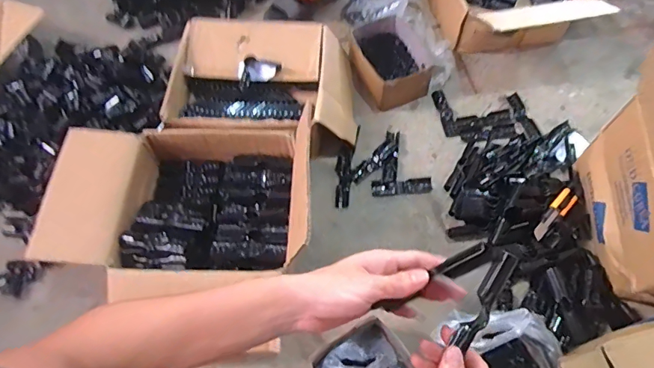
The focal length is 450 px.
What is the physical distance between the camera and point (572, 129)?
1.015 metres

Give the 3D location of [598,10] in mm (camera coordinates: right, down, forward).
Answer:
(581, -373, 953)

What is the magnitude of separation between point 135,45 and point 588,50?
1.145 metres

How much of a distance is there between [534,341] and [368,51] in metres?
0.751

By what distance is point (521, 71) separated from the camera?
1.100 meters

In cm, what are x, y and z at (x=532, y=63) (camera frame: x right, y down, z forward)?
(51.3, -30.2, 111.2)

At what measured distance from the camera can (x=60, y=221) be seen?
76.3 centimetres

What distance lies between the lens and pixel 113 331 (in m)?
0.403

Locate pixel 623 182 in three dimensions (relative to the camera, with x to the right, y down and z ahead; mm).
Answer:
(509, -3, 763)

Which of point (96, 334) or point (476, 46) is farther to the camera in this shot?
point (476, 46)

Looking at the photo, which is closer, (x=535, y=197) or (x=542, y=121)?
(x=535, y=197)

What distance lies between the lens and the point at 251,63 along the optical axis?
0.993 metres

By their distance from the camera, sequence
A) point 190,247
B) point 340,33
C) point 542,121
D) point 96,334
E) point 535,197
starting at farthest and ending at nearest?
1. point 340,33
2. point 542,121
3. point 535,197
4. point 190,247
5. point 96,334

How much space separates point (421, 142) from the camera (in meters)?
1.017

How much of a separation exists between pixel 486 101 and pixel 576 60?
0.892 ft

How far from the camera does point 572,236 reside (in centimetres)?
86.9

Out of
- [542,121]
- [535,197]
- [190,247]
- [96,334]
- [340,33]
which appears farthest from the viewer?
[340,33]

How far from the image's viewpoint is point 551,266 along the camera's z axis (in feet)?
2.766

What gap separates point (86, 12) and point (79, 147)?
2.290 feet

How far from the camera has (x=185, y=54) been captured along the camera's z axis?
99.7cm

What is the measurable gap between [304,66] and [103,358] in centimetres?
75.2

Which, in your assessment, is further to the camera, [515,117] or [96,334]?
[515,117]

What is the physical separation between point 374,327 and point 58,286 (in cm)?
64.7
